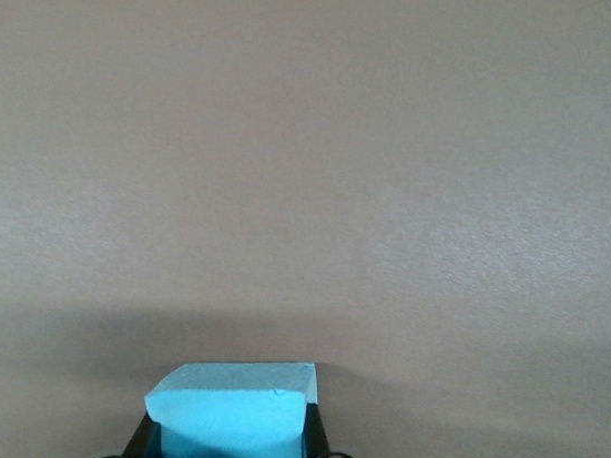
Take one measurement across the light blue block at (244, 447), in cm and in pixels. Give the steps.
Actual size ≈ 4.4 cm
Edge pixels: (162, 447), (301, 447)
Size in the image = 301 - 162 = 139 px
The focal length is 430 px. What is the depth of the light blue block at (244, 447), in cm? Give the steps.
Depth = focal length × actual size / size in the image = 430 × 4.4 / 139 = 13.6 cm
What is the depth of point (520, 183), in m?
0.19
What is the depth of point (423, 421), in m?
0.19
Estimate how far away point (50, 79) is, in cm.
22.4
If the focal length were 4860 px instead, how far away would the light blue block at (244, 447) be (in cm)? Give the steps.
Depth = focal length × actual size / size in the image = 4860 × 4.4 / 139 = 153.8 cm
